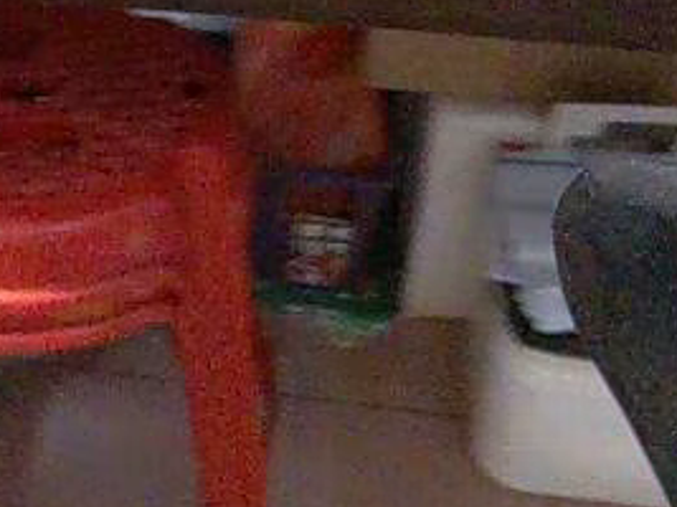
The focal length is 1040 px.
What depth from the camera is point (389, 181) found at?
44.58 inches

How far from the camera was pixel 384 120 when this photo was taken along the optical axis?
3.605 feet

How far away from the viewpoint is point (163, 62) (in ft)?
2.481

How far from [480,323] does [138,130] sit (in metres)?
0.466

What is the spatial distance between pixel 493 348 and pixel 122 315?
398 millimetres

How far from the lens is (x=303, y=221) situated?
3.794 ft

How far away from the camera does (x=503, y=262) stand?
2.983ft

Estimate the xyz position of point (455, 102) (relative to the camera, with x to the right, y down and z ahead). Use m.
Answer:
(0.113, -0.149, 1.034)

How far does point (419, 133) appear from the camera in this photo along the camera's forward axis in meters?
1.069

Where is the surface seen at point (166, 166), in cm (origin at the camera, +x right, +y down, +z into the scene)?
(-11.3, -5.7, 67.0)

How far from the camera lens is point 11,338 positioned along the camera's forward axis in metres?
0.655

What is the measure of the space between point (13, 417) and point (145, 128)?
1.672ft

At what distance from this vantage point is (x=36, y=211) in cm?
62.8

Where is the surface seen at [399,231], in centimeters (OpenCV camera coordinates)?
(6.5, -2.5, 118.3)

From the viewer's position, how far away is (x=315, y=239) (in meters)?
1.172
